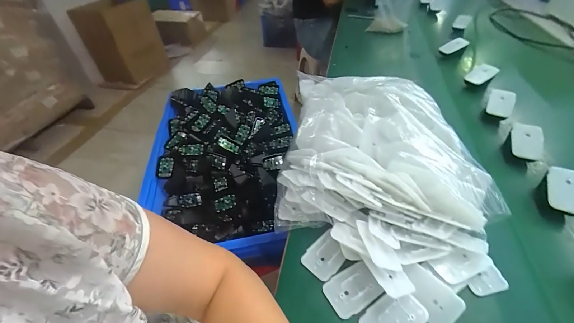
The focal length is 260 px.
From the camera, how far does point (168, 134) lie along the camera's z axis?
73.0cm

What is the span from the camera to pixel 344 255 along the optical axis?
33.2 centimetres

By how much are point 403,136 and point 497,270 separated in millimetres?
192

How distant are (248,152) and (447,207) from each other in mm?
467

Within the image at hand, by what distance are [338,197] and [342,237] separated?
0.073 meters

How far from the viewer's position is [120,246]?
0.198 m

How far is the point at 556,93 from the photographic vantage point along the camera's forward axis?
0.727 m

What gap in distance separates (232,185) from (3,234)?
0.501 metres

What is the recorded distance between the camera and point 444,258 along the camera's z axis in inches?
12.40

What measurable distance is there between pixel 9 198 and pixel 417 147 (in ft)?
1.294

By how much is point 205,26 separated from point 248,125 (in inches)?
55.14

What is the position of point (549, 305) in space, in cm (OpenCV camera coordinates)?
(30.2, 16.6, 29.4)

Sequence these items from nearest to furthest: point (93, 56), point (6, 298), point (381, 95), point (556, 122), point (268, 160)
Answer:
point (6, 298), point (381, 95), point (268, 160), point (556, 122), point (93, 56)

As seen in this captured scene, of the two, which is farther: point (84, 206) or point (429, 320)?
point (429, 320)

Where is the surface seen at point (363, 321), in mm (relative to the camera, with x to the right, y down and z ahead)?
(85, 176, 282)

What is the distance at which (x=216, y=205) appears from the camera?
590 mm

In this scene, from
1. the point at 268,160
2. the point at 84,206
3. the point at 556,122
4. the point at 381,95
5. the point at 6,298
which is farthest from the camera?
the point at 556,122

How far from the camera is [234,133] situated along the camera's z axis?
27.45 inches

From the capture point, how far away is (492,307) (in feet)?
0.934

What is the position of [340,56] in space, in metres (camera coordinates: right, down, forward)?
(0.164, -0.320, 0.782)

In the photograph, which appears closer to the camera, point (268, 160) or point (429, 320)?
point (429, 320)

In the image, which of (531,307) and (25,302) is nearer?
(25,302)

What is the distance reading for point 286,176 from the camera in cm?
39.6
